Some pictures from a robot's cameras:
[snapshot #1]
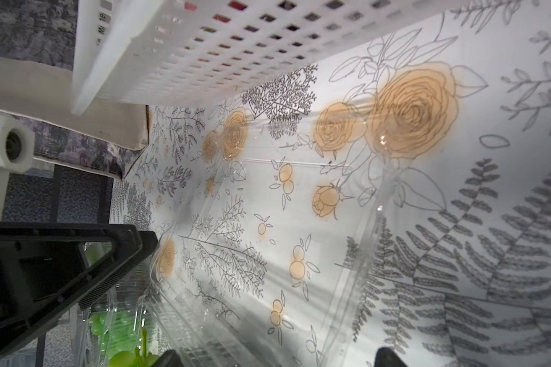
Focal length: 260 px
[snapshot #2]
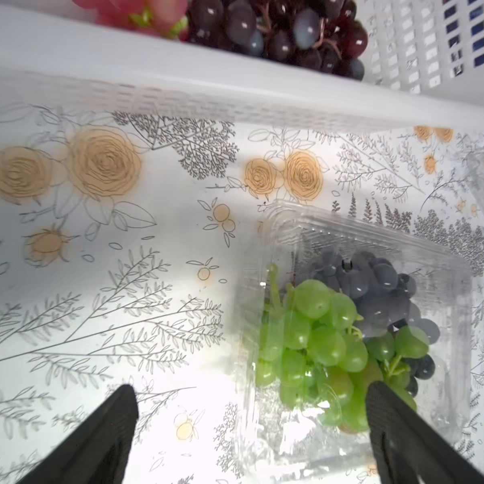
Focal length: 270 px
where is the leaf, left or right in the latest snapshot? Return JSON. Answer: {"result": "left"}
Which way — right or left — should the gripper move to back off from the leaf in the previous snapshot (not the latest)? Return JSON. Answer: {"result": "left"}
